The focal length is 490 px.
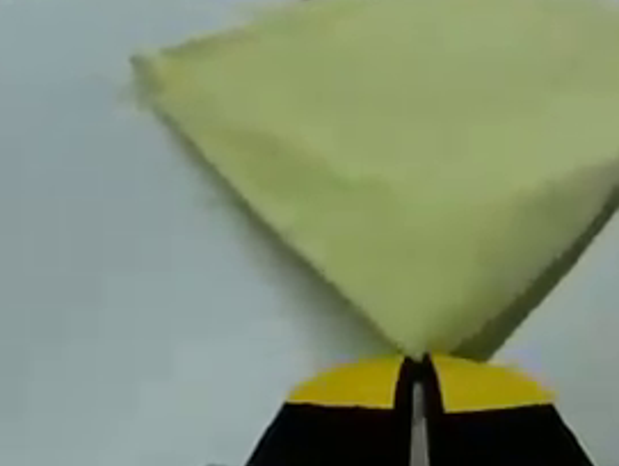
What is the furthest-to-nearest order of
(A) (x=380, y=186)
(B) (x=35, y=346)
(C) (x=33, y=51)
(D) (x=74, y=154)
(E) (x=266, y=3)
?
(E) (x=266, y=3) > (C) (x=33, y=51) > (D) (x=74, y=154) > (A) (x=380, y=186) > (B) (x=35, y=346)

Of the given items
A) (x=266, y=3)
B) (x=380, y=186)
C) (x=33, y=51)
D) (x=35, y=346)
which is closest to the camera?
(x=35, y=346)

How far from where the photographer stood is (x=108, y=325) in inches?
5.84

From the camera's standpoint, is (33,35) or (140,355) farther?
(33,35)

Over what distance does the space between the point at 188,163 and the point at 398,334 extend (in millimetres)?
109

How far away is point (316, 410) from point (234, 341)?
0.198ft

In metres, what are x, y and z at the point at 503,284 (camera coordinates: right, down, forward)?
(0.064, 0.019, 0.154)

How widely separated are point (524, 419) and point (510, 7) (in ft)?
0.988

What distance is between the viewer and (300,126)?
199mm

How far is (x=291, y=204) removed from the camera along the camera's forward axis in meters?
0.175

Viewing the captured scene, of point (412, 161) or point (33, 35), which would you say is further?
point (33, 35)

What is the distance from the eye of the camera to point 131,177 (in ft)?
0.617

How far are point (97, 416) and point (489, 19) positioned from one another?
0.995ft

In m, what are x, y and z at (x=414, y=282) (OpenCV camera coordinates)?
(0.032, 0.015, 0.147)

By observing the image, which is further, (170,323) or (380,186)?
(380,186)

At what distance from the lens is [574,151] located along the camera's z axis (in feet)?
0.652

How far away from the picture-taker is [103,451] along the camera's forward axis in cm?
12.3

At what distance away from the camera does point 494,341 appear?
0.148 meters

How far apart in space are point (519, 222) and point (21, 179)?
0.205 metres

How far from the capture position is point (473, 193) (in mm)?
172

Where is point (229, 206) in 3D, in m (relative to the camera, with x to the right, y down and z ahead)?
(-0.030, -0.009, 0.180)

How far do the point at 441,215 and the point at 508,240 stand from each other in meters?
0.027

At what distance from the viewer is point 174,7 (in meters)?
0.276
